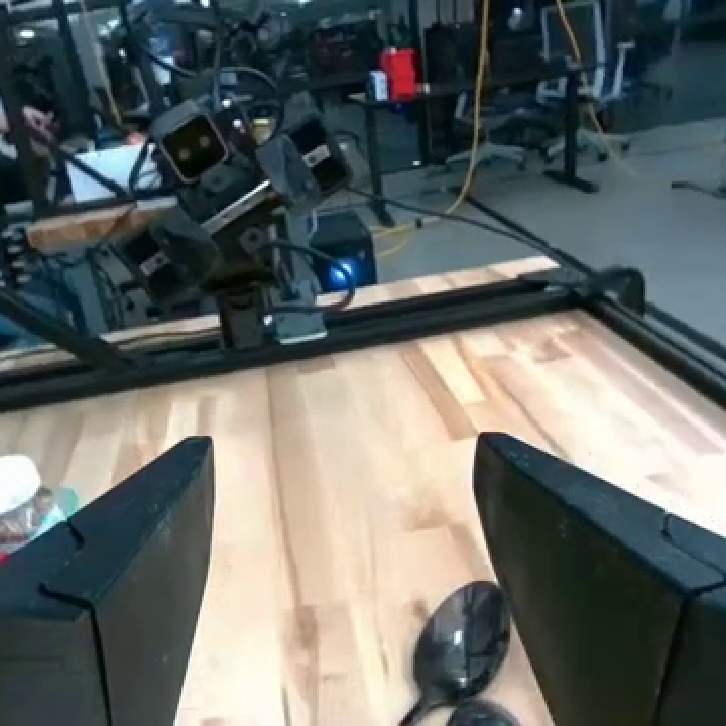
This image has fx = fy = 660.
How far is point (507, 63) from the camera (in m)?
4.393
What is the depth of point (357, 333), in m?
0.712
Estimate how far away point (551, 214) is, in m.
3.944
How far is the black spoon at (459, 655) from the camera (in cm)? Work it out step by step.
Real span ≈ 4.3 cm
Endpoints: (417, 647), (500, 664)
Span in pixels = √((500 - 417)² + (664 - 647)²) = 85 px
Depth = focal length × real span / span in pixels = 660 × 4.3 / 85 = 33.4 cm
